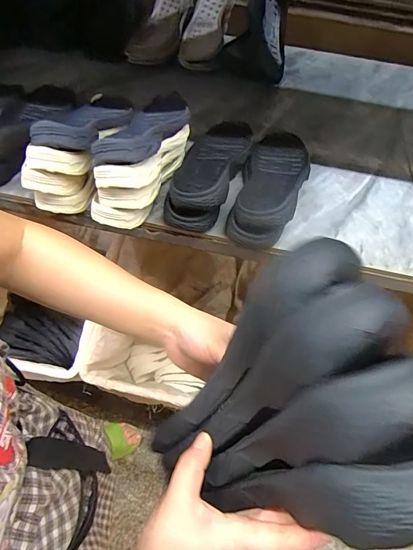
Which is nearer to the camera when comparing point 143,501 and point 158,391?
point 158,391

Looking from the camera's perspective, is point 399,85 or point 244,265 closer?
point 399,85

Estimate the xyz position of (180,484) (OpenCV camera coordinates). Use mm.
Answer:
(-19, 153, 267)

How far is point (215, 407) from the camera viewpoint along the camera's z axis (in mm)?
298

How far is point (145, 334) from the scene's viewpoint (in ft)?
1.289

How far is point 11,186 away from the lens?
0.626m

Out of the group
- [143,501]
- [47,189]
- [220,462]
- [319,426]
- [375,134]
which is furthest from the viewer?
[143,501]

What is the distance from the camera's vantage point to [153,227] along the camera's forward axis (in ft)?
2.001

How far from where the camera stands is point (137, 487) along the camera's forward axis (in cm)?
117.8

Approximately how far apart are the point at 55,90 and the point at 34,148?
0.347m

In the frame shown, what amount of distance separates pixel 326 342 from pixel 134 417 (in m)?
1.240

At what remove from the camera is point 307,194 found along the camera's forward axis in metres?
0.674

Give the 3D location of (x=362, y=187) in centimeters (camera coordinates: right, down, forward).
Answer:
(30.0, -16.9, 70.4)

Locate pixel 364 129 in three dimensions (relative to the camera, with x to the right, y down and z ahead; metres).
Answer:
(0.369, -0.341, 0.855)

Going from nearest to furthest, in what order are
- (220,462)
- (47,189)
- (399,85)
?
(220,462) → (47,189) → (399,85)

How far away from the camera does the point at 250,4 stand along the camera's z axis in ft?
3.177

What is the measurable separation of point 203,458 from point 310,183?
1.783ft

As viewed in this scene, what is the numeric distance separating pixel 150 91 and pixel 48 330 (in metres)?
0.849

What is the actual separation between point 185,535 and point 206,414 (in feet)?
0.271

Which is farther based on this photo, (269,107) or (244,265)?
(244,265)

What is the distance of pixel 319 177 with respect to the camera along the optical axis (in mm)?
700

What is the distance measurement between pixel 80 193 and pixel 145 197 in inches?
4.55

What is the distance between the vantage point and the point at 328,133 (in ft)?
2.823
